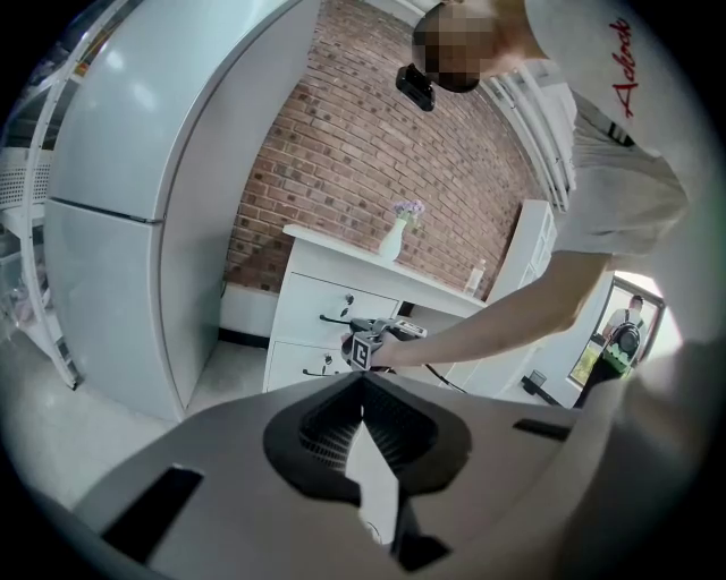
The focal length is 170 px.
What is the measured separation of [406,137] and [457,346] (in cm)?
112.6

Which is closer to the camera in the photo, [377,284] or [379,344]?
[379,344]

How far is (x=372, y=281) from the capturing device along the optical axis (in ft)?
1.381

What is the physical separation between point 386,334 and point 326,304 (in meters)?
0.162

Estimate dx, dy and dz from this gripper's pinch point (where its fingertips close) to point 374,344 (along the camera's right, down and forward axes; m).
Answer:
(0.015, 0.051, 0.204)

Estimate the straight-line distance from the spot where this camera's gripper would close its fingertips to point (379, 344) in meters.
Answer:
0.220

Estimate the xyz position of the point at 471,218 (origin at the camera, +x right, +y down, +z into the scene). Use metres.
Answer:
(0.851, -0.564, 1.163)

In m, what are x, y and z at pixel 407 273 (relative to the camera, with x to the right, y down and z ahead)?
(0.104, -0.037, 0.389)

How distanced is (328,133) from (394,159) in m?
0.383

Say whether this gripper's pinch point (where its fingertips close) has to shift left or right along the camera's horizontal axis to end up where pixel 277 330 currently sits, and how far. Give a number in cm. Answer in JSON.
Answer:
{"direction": "left", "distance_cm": 21.6}

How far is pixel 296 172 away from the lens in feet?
2.303

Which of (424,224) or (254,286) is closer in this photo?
(254,286)

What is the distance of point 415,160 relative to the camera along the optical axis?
0.864 m

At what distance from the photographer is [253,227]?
727 millimetres

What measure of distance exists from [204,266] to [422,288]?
2.404 ft

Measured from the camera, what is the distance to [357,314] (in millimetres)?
449

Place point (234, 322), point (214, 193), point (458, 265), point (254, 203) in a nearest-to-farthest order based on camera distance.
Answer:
point (214, 193) → point (254, 203) → point (234, 322) → point (458, 265)

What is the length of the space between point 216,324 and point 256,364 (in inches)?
11.88

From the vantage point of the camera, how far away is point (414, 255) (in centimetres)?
110.8

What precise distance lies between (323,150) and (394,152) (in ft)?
1.291

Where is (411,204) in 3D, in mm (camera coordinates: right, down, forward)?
(226, -400, 741)

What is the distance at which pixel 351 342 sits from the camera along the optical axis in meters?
0.367

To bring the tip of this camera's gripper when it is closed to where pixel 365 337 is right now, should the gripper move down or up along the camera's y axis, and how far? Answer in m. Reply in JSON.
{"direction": "down", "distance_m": 0.040}

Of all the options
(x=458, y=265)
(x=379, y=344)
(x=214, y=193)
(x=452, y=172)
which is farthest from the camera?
(x=458, y=265)

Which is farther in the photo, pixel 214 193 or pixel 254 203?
pixel 254 203

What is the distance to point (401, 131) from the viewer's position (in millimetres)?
770

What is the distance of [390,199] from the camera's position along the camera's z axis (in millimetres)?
912
